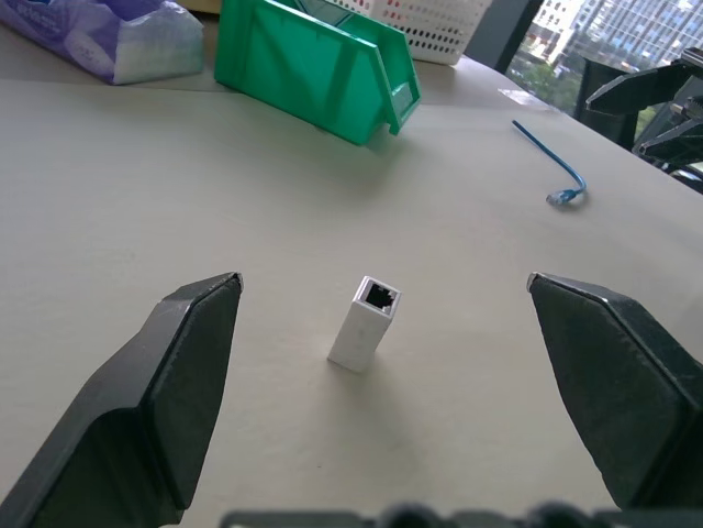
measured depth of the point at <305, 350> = 7.1 inches
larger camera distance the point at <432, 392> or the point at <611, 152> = the point at <611, 152>
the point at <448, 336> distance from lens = 8.4 inches
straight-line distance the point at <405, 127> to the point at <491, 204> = 4.9 inches
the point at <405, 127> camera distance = 16.6 inches
